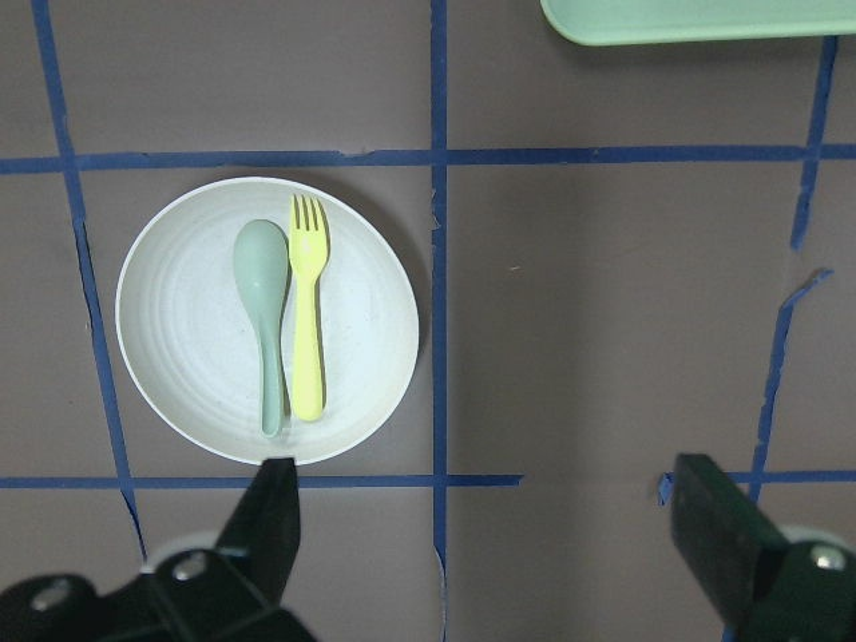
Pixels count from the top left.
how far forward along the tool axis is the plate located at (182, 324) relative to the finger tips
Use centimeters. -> About 27.0 centimetres.
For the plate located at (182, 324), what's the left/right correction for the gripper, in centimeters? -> Left by 19.5 centimetres.
